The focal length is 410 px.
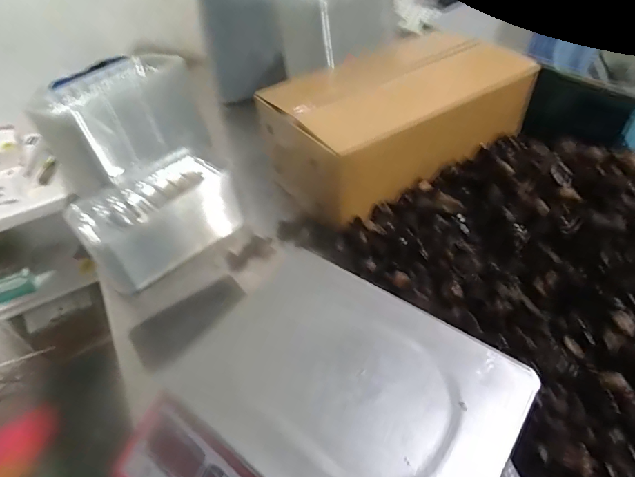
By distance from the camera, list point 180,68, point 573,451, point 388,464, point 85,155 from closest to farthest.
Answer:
point 388,464
point 573,451
point 85,155
point 180,68

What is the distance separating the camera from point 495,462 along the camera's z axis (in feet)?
1.074

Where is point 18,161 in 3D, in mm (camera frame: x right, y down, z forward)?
(-739, -191, 1008)

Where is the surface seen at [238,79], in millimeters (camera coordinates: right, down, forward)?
(-211, -423, 1087)

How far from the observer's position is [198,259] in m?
0.668

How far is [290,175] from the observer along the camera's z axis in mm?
730

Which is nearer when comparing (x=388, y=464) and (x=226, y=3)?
(x=388, y=464)

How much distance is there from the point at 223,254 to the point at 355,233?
0.733 ft

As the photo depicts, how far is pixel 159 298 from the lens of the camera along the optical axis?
2.104 ft

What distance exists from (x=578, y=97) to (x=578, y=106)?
14 mm

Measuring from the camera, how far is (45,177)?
3.404 ft

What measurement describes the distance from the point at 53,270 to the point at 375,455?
4.183ft

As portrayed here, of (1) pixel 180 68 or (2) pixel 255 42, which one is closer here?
(1) pixel 180 68

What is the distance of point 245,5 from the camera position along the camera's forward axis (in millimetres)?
942

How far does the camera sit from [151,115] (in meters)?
0.647

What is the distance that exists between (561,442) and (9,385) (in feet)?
5.098

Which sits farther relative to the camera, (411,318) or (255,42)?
(255,42)

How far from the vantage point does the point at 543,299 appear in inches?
18.33

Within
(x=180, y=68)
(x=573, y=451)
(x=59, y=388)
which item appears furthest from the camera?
(x=59, y=388)

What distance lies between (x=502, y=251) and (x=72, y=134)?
2.072 feet

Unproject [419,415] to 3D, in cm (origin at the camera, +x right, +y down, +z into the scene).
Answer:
(8.9, 15.5, 35.8)

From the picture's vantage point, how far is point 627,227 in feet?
1.449

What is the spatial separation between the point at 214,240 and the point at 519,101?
0.578 metres
